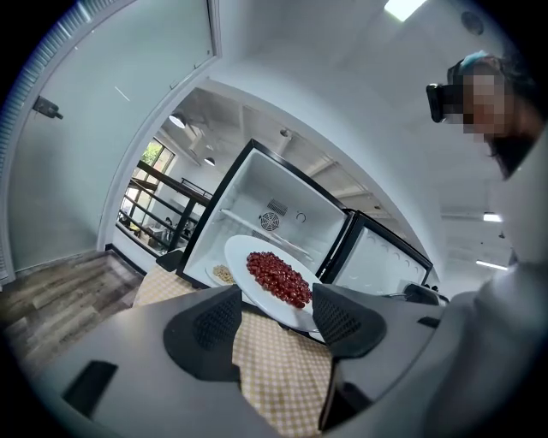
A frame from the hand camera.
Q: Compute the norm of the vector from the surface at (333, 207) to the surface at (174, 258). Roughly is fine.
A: 0.6 m.
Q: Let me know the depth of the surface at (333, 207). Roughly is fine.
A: 0.4 m.
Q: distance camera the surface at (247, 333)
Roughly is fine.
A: 0.3 m.
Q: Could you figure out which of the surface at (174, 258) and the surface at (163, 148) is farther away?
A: The surface at (163, 148).
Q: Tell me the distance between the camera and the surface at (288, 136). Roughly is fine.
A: 2.6 m.
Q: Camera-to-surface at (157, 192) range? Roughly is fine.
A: 3.8 m.
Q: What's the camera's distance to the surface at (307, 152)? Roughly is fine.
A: 3.4 m.
